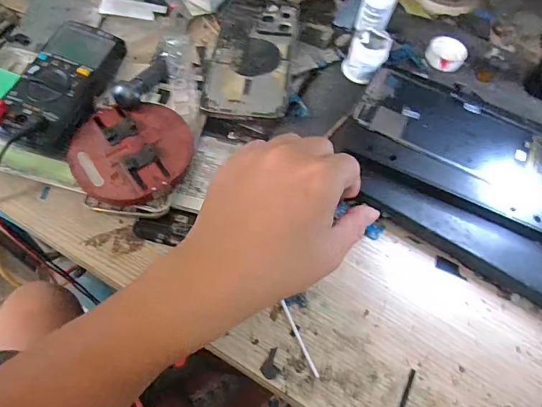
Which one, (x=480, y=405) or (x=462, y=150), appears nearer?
(x=480, y=405)

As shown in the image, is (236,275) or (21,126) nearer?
(236,275)

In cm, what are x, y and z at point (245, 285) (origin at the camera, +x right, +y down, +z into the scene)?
(-1.5, 4.6, 22.5)

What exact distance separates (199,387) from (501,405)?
1.746ft

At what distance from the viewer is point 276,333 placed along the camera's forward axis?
0.971ft

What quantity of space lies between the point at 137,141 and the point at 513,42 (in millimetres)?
418

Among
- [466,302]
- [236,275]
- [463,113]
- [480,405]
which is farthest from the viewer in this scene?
[463,113]

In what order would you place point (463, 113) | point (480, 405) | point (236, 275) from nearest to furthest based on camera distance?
point (236, 275) → point (480, 405) → point (463, 113)

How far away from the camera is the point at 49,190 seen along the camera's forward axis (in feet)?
1.07

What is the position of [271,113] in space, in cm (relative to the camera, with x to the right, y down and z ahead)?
(0.0, -7.9, 35.3)

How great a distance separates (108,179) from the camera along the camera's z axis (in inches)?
11.96

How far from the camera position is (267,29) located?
40.5 centimetres

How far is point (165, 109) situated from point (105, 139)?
0.06m

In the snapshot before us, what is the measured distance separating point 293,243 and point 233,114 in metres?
0.17

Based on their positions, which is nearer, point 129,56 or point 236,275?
point 236,275

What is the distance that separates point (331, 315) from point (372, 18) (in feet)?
0.95

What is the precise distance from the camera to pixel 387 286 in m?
0.32

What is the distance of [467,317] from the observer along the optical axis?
317 mm

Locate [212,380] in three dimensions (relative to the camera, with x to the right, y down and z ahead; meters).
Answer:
(-0.103, 0.312, 0.703)

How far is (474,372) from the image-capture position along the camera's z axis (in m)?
0.30

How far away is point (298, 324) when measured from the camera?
0.985ft

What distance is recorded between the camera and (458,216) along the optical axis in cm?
33.2

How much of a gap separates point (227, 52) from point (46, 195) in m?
0.21
